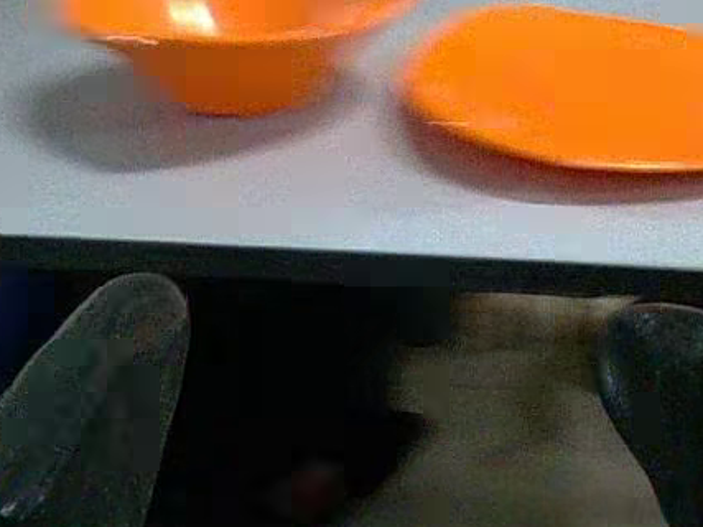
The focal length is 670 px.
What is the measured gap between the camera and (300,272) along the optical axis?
244mm

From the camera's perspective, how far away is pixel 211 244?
0.250 meters

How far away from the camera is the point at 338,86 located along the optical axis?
37.5cm

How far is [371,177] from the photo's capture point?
292 millimetres

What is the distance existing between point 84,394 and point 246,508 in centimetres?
82.2

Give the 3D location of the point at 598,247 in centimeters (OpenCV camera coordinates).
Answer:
(8.8, -0.5, 23.9)

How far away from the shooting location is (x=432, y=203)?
0.270m

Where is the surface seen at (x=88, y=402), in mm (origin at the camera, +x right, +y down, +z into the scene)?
(-26, 14, 65)

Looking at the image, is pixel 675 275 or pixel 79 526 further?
pixel 675 275

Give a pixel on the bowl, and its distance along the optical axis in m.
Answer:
(232, 23), 0.405 m

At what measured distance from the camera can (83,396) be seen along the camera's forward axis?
66 millimetres

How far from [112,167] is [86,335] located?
255 mm

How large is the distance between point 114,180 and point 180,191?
3.6 centimetres

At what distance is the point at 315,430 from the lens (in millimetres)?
848

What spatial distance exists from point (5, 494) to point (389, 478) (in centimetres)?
93.7

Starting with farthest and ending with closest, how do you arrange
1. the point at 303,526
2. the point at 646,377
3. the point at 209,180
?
the point at 303,526 > the point at 209,180 > the point at 646,377

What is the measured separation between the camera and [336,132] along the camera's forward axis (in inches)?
12.97

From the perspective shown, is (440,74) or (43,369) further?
(440,74)
